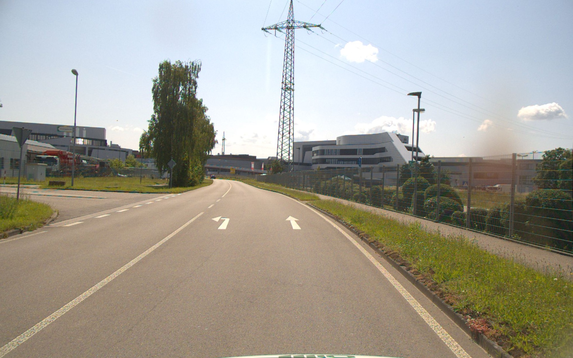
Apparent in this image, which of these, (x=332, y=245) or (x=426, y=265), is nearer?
(x=426, y=265)

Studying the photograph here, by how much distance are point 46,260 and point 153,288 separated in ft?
10.1

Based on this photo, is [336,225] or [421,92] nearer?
[336,225]

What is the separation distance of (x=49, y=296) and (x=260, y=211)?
49.8 ft

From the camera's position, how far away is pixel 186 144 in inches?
2304

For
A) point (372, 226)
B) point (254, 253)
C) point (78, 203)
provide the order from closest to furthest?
point (254, 253), point (372, 226), point (78, 203)

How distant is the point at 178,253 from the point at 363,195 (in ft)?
67.2

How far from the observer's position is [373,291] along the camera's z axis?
657 cm

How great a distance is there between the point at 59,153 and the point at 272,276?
2547 inches

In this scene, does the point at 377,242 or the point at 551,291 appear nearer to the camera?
the point at 551,291

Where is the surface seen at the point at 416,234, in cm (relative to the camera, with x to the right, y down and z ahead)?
(292, 130, 1125)

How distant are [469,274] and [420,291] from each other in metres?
0.91

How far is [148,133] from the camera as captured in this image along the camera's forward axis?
57.7 m

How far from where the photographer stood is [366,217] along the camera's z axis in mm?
15131

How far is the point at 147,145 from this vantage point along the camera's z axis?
57.2 m

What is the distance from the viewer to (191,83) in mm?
58464

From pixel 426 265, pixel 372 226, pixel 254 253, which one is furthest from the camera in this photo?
pixel 372 226

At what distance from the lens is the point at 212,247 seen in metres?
10.3

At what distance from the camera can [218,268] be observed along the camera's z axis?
26.2 feet

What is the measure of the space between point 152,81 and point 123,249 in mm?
50023

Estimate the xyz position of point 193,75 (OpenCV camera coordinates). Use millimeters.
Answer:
(-11521, -11357, 56732)

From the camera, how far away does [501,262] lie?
7.73m

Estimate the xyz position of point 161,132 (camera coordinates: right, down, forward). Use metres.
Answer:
(-15.32, -4.89, 56.86)
